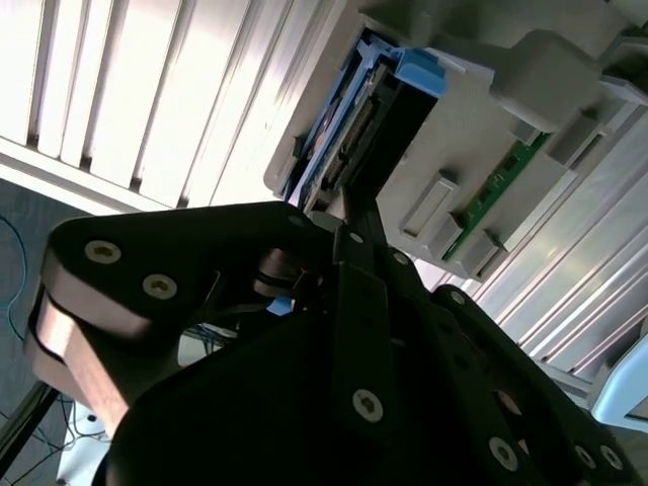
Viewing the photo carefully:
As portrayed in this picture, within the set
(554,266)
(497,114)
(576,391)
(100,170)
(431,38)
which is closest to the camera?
(431,38)

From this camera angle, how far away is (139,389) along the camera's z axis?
0.225ft

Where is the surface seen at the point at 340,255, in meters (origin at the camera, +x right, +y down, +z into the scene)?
(0.005, 0.004, 0.108)

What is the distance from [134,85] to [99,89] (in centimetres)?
2.6

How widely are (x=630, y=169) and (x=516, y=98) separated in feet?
0.778

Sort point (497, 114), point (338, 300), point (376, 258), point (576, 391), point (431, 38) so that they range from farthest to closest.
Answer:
point (576, 391), point (497, 114), point (431, 38), point (376, 258), point (338, 300)

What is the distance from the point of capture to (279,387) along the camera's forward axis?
0.069 meters

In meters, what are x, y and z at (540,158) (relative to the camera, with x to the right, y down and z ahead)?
(0.165, -0.062, 0.302)

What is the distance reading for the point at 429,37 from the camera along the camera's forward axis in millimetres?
262

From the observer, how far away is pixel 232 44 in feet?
0.884

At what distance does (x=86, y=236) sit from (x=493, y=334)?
0.102 metres

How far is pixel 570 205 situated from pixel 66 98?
401mm

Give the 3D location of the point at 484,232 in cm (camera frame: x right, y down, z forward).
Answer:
(13.5, -0.7, 33.4)

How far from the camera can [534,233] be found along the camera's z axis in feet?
1.124

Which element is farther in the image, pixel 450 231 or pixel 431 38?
pixel 450 231

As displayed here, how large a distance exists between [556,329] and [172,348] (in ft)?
1.394

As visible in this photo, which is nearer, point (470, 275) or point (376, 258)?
point (376, 258)

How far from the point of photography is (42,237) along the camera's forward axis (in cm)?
128.4

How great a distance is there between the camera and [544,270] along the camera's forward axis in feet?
1.192

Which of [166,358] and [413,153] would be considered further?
[413,153]

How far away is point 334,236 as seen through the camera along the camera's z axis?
120 millimetres

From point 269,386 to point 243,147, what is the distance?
26.2 cm

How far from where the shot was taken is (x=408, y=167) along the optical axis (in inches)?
12.01
